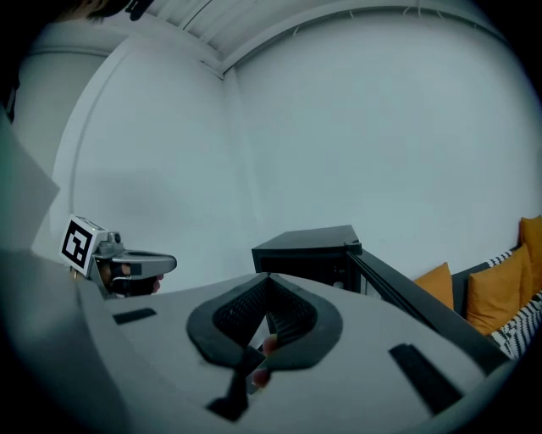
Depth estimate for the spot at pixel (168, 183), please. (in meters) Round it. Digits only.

0.54

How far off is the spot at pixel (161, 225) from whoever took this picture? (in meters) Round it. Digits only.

0.48

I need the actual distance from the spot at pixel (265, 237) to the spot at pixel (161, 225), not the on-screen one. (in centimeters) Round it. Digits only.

62

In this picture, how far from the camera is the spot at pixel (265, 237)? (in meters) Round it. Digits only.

0.87

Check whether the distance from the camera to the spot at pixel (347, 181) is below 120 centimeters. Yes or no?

yes

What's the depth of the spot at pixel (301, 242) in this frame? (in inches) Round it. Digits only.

19

